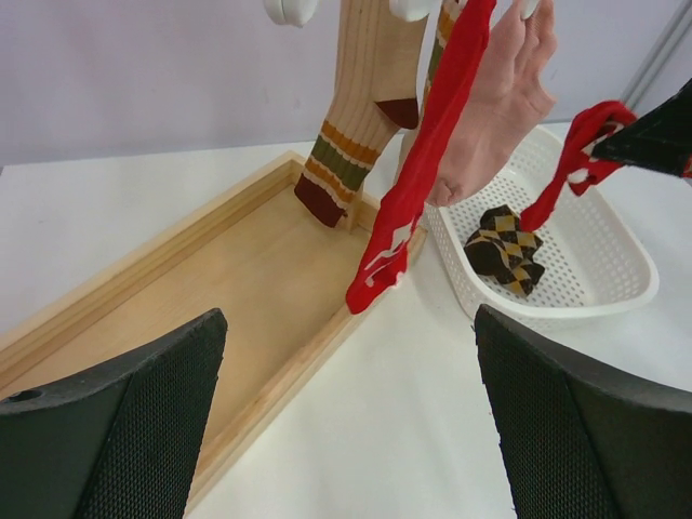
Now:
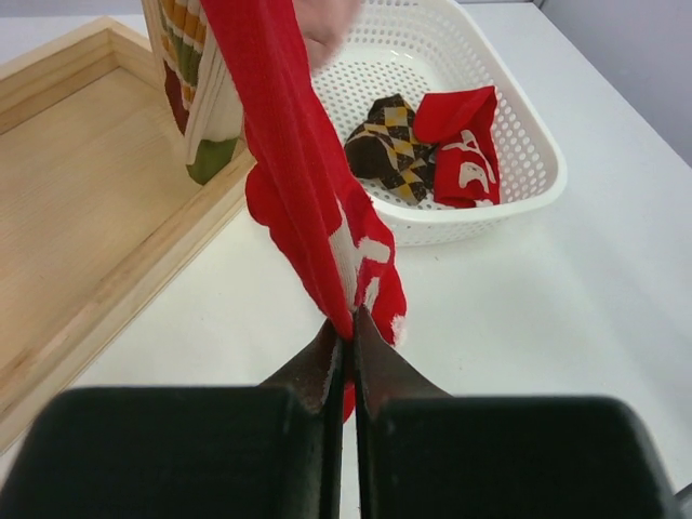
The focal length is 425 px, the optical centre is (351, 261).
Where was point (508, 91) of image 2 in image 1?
[602, 207]
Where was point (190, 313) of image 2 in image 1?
[352, 375]
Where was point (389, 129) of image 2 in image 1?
[500, 233]
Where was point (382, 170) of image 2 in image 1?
[496, 269]
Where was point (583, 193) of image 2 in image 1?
[674, 293]
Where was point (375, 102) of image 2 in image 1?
[486, 211]
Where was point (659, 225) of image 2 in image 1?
out of view
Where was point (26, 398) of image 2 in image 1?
[255, 426]
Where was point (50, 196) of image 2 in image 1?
[252, 279]
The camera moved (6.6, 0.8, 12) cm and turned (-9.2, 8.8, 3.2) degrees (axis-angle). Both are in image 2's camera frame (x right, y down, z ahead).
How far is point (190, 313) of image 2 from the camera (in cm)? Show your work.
In image 1: (352, 375)
Lens distortion: small
With the camera's turn undone = (352, 375) rotated by (9.2, -8.8, -3.2) degrees = (291, 307)
Disparity in x = 291 - 190 = 101 px
Pixels from centre = 291 - 351 = -60 px
Depth = (focal length * move right - pixels from centre * move ahead) / disparity = (425 * 6.6 - (-60) * 12) / 101 = (2805 - (-720)) / 101 = 3525 / 101 = 34.9 cm
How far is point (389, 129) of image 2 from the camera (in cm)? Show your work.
In image 1: (500, 233)
Lens distortion: small
With the camera's turn undone = (500, 233) rotated by (9.2, -8.8, -3.2) degrees = (429, 159)
Disparity in x = 429 - 389 = 40 px
Pixels from centre = 429 - 351 = 78 px
Depth = (focal length * move right - pixels from centre * move ahead) / disparity = (425 * 6.6 - 78 * 12) / 40 = (2805 - 936) / 40 = 1869 / 40 = 46.7 cm
